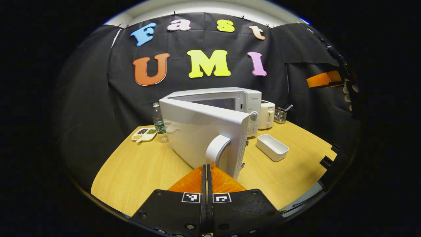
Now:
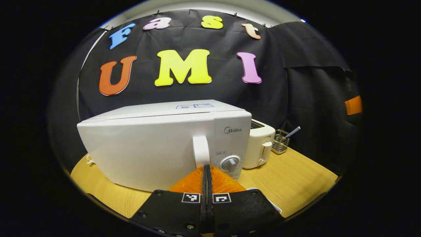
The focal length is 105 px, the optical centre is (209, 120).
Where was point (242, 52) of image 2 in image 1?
[251, 51]
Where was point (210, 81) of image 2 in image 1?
[229, 74]
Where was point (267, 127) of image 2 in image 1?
[270, 103]
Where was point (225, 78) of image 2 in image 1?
[240, 72]
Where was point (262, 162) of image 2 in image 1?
[269, 124]
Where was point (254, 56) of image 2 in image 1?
[260, 54]
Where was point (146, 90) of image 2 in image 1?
[181, 81]
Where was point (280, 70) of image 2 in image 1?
[281, 65]
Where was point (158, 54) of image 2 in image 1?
[188, 52]
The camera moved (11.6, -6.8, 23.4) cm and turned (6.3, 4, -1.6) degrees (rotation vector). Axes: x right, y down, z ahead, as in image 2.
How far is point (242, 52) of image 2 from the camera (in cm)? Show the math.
Match in image 1: (251, 51)
Lens distortion: too large to triangulate
Depth by eye ≈ 59.1 cm
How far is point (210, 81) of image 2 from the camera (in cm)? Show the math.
Match in image 1: (229, 74)
Lens distortion: too large to triangulate
Depth by eye ≈ 59.4 cm
